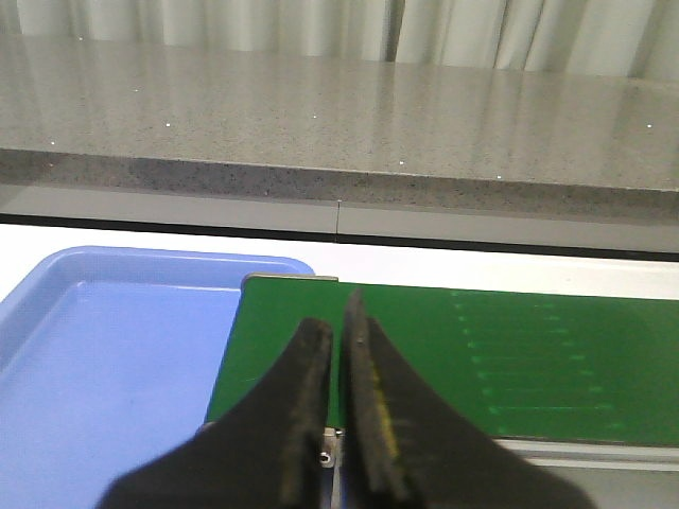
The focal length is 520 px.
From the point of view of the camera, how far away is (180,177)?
0.584 m

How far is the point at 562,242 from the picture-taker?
0.614m

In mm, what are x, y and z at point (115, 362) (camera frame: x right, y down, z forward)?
(-185, 108, 431)

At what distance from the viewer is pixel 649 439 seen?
309 mm

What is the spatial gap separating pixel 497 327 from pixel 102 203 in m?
0.459

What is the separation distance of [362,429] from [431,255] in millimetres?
542

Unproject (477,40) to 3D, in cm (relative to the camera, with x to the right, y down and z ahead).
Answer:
(27.7, -38.3, 105.5)

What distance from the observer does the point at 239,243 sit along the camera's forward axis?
0.609 metres

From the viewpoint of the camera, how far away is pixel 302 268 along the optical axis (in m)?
0.520

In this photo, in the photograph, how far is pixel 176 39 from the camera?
1.081 metres

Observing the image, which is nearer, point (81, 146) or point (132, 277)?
point (132, 277)

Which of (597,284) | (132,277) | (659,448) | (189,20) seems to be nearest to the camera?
(659,448)

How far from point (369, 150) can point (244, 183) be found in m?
0.158

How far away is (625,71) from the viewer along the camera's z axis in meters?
1.081

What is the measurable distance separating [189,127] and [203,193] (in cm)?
11.9

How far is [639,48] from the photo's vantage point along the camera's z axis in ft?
3.484

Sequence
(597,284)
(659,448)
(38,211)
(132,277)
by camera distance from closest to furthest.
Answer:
(659,448)
(132,277)
(597,284)
(38,211)

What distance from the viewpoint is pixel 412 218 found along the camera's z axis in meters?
0.606

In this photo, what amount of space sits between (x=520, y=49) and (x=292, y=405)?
1.127 metres

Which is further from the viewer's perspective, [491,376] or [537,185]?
[537,185]

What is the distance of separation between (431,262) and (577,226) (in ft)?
0.570

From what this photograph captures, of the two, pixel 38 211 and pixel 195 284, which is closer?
pixel 195 284

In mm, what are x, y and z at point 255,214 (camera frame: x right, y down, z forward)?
(-100, -19, 609)
